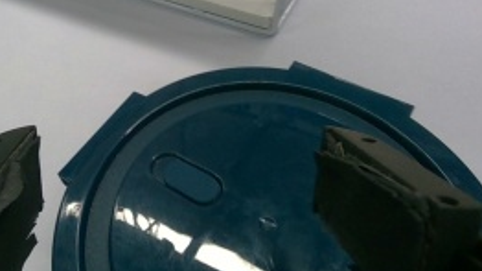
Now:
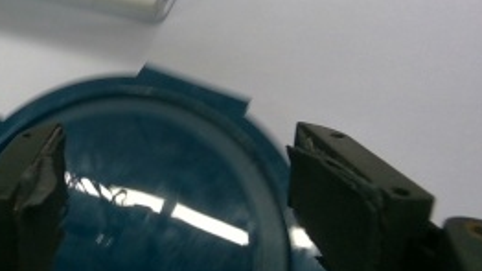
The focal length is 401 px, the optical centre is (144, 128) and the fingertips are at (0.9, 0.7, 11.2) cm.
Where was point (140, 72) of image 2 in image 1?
[292, 67]
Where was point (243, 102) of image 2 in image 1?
[407, 107]
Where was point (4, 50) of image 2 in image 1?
[111, 46]
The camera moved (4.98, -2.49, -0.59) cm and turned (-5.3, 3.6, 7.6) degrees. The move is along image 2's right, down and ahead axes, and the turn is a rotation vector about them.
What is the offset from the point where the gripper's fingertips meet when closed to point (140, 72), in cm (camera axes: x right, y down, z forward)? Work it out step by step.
Match in image 1: (292, 67)
Lens distortion: small
Without the rotation = (292, 67) rotated by (5.3, -3.6, -7.6) degrees = (255, 13)
Shift in x = 255 - 140 = 115 px
Pixels from centre = 255 - 144 = 111 px
Depth = (focal length × move right - pixels from centre × move ahead) / shift = (401 × 4.98 - 111 × (-0.59)) / 115 = (1996.98 - (-65.49)) / 115 = 2062.47 / 115 = 17.9 cm
Right of the camera = (x - centre x) × depth / focal length = (140 - 144) × 17.9 / 401 = -0.2 cm
Down from the camera = (y - centre y) × depth / focal length = (72 - 128) × 17.9 / 401 = -2.5 cm
Offset = (right, down, depth) - fingertips = (-0.2, -2.5, 17.9) - (0.9, 0.7, 11.2) = (-1.1, -3.2, 6.7) cm
Would the fingertips close on that exact spot? no
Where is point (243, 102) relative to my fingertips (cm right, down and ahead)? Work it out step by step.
Match in image 1: (407, 107)
Lens distortion: small
Without the rotation = (407, 107) rotated by (5.3, -3.6, -7.6) degrees = (368, 39)
Shift in x = 368 - 243 = 125 px
Pixels from centre = 368 - 144 = 224 px
Depth = (focal length × move right - pixels from centre × move ahead) / shift = (401 × 4.98 - 224 × (-0.59)) / 125 = (1996.98 - (-132.16)) / 125 = 2129.14 / 125 = 17.0 cm
Right of the camera = (x - centre x) × depth / focal length = (243 - 144) × 17.0 / 401 = 4.2 cm
Down from the camera = (y - centre y) × depth / focal length = (102 - 128) × 17.0 / 401 = -1.1 cm
Offset = (right, down, depth) - fingertips = (4.2, -1.1, 17.0) - (0.9, 0.7, 11.2) = (3.3, -1.8, 5.8) cm
Would the fingertips close on that exact spot? no
